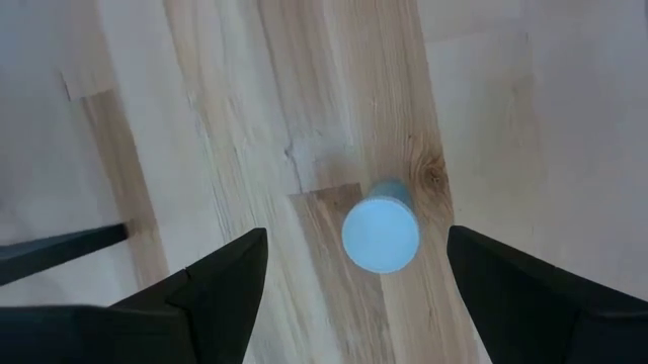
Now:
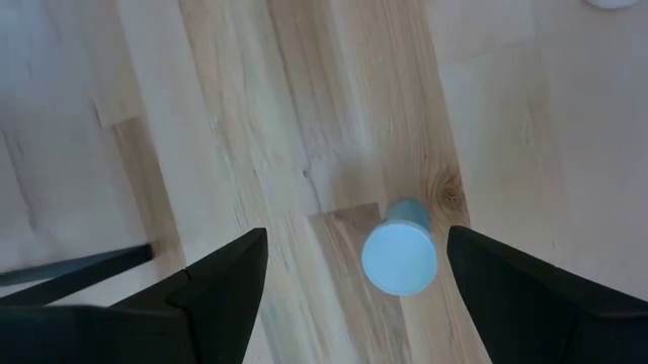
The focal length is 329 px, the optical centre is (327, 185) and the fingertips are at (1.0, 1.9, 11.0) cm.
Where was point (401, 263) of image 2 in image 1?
[381, 239]
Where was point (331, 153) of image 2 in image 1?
[314, 132]
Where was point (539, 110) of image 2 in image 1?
[523, 94]
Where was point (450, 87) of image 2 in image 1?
[435, 66]
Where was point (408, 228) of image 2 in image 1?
[389, 204]
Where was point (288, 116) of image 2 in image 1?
[269, 93]
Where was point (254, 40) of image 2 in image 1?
[235, 11]
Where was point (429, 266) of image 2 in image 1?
[410, 243]
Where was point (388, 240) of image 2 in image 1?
[369, 216]
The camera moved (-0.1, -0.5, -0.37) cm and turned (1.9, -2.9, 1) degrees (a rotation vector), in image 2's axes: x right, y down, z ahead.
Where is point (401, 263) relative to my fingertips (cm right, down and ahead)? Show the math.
Match in image 1: (381, 239)
Lens distortion: small
With the camera's turn undone = (381, 239) rotated by (-1.9, 2.9, -1) degrees = (400, 250)
Parallax in y = 250 − 263 = -13 px
Pixels from centre = 250 − 185 = 65 px
Depth = (focal length × move down − pixels from centre × move ahead) / parallax = (329 × (-0.5) − 65 × (-0.37)) / (-13) = (-164.5 − (-24.05)) / (-13) = -140.45 / (-13) = 10.8 cm
Right of the camera = (x − centre x) × depth / focal length = (401 − 327) × 10.8 / 329 = 2.4 cm
Down from the camera = (y − centre y) × depth / focal length = (263 − 185) × 10.8 / 329 = 2.6 cm
From the fingertips = (right, down, depth) − fingertips = (2.4, 2.6, 10.8) − (1.0, 1.9, 11.0) = (1.4, 0.7, -0.2) cm
Between the fingers? yes
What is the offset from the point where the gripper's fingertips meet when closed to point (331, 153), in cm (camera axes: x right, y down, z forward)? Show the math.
Match in image 1: (314, 132)
Lens distortion: small, but the parallax is too slight for a reliable depth
Estimated depth ≈ 17.9 cm
Right of the camera = (x − centre x) × depth / focal length = (331 − 327) × 17.9 / 329 = 0.2 cm
Down from the camera = (y − centre y) × depth / focal length = (153 − 185) × 17.9 / 329 = -1.7 cm
From the fingertips = (right, down, depth) − fingertips = (0.2, -1.7, 17.9) − (1.0, 1.9, 11.0) = (-0.8, -3.6, 6.9) cm
Between the fingers? no
